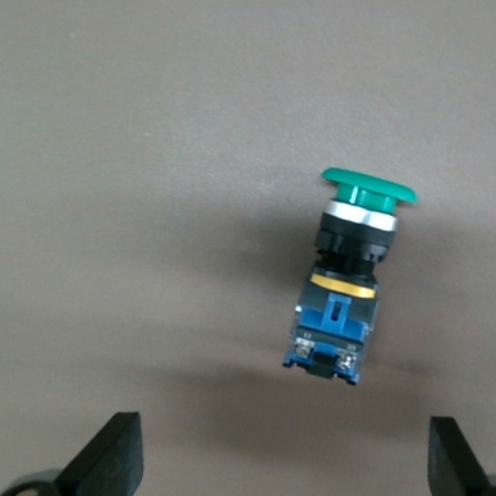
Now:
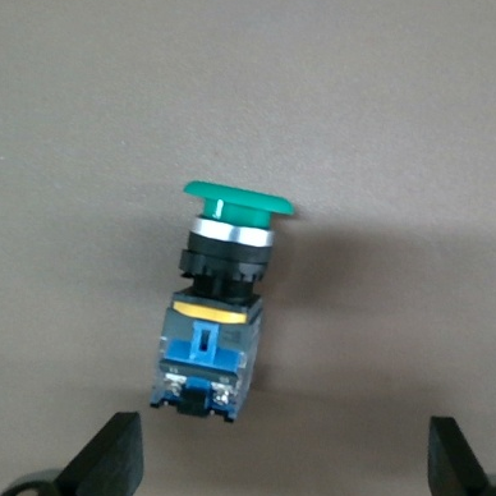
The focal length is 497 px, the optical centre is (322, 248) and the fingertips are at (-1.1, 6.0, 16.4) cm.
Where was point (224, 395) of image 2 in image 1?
[347, 361]
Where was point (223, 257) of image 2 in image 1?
[356, 238]
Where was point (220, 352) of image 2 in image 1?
[349, 322]
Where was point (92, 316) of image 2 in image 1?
[216, 283]
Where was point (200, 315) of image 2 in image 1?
[335, 288]
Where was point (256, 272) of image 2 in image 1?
[382, 254]
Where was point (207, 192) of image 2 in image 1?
[345, 178]
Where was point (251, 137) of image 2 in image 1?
[374, 130]
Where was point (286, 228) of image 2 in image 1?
[403, 215]
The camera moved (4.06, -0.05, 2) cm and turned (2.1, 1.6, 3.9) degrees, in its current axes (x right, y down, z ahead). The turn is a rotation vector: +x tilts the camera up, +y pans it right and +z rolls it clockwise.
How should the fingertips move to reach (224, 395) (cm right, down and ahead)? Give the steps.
Match in image 1: (347, 361)
Lens distortion: small
With the camera's turn undone = (347, 361) rotated by (-2.1, -1.6, -3.9) degrees = (342, 379)
Shift in x = 342 - 224 = 118 px
Pixels from centre = 342 - 322 = 20 px
Depth = (focal length * move right - pixels from centre * move ahead) / shift = (497 * 4.06 - 20 * 2) / 118 = (2017.82 - 40) / 118 = 1977.82 / 118 = 16.8 cm
Right of the camera = (x - centre x) * depth / focal length = (224 - 322) * 16.8 / 497 = -3.3 cm
Down from the camera = (y - centre y) * depth / focal length = (395 - 248) * 16.8 / 497 = 5.0 cm
From the fingertips = (right, down, depth) - fingertips = (-3.3, 5.0, 16.8) - (-1.1, 6.0, 16.4) = (-2.2, -1.0, 0.4) cm
Would the fingertips close on that exact spot? maybe
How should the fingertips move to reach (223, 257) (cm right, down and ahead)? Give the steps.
Match in image 1: (356, 238)
Lens distortion: small
With the camera's turn undone = (356, 238) rotated by (-2.1, -1.6, -3.9) degrees = (342, 254)
Shift in x = 342 - 223 = 119 px
Pixels from centre = 342 - 322 = 20 px
Depth = (focal length * move right - pixels from centre * move ahead) / shift = (497 * 4.06 - 20 * 2) / 119 = (2017.82 - 40) / 119 = 1977.82 / 119 = 16.6 cm
Right of the camera = (x - centre x) * depth / focal length = (223 - 322) * 16.6 / 497 = -3.3 cm
Down from the camera = (y - centre y) * depth / focal length = (257 - 248) * 16.6 / 497 = 0.3 cm
From the fingertips = (right, down, depth) - fingertips = (-3.3, 0.3, 16.6) - (-1.1, 6.0, 16.4) = (-2.2, -5.7, 0.2) cm
Would the fingertips close on that exact spot? no
